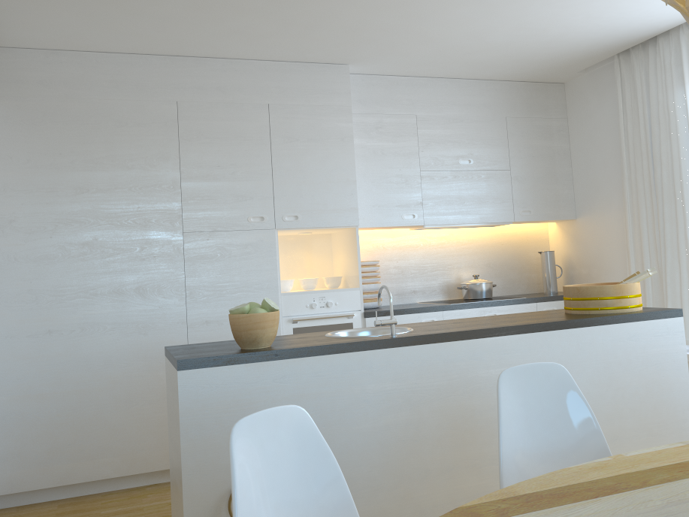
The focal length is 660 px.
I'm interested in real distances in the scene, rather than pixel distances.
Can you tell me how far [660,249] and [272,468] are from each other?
12.3 ft

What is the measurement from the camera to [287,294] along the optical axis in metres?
4.47

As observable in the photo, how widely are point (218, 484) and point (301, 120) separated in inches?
107

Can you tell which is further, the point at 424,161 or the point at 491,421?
the point at 424,161

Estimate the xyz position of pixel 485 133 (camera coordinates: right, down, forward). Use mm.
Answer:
(1118, -996, 5235)

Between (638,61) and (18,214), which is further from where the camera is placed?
(638,61)

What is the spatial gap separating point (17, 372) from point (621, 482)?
3.48 metres

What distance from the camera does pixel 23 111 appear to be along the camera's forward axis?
3.96 meters

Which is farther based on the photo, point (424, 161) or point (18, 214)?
point (424, 161)

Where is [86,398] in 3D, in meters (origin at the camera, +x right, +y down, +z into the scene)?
(-1.53, 0.83, 4.02)

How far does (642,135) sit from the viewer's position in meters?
4.65

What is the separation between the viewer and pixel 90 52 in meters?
4.10

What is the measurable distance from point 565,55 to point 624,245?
1.49 m

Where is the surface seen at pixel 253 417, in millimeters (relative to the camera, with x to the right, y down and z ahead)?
(-221, 386, 1646)

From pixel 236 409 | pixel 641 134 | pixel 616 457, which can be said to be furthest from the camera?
pixel 641 134

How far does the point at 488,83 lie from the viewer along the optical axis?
5270 mm

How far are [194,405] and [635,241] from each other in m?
3.59

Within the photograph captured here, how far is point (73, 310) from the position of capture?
4.01 m

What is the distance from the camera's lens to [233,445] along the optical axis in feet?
5.16

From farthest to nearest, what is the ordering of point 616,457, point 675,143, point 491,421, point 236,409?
1. point 675,143
2. point 491,421
3. point 236,409
4. point 616,457

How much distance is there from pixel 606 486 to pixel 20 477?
3.51 meters

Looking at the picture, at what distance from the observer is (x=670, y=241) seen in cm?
444

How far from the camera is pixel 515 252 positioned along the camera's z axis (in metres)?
5.73
